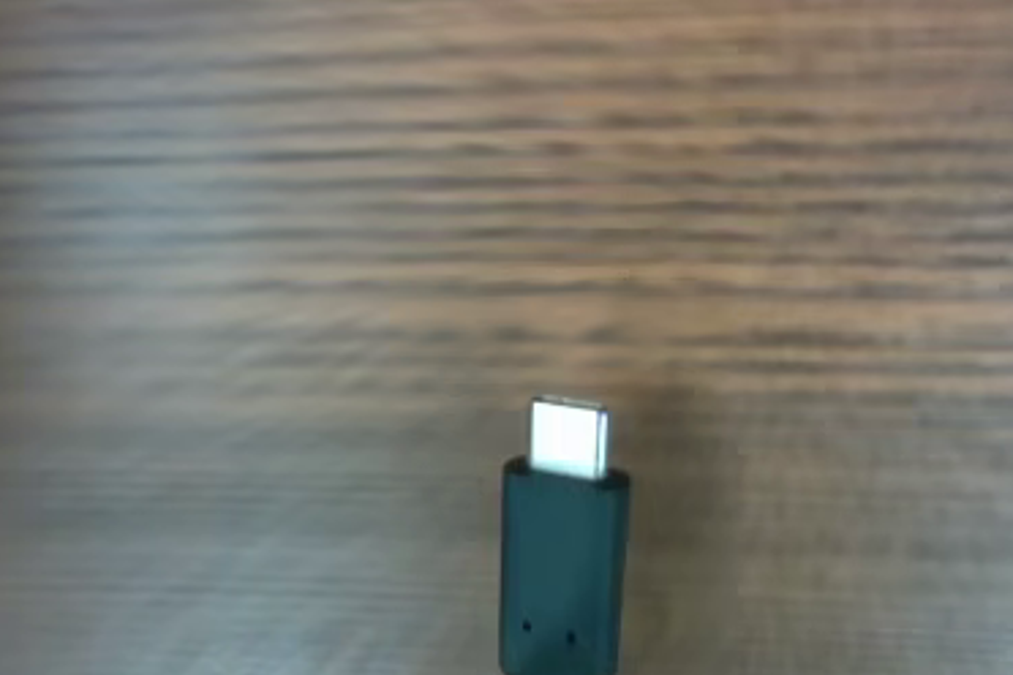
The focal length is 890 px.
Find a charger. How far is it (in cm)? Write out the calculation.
Position in the image: (565, 581)
Edge pixels: (503, 548), (626, 551)
Span in the image = √((626 - 503)² + (551 - 548)²) = 123 px
Real span ≈ 1.3 cm
Depth = focal length × real span / span in the image = 890 × 1.3 / 123 = 9.4 cm
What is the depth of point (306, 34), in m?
0.09
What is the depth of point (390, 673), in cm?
10.8
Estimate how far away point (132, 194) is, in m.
0.10
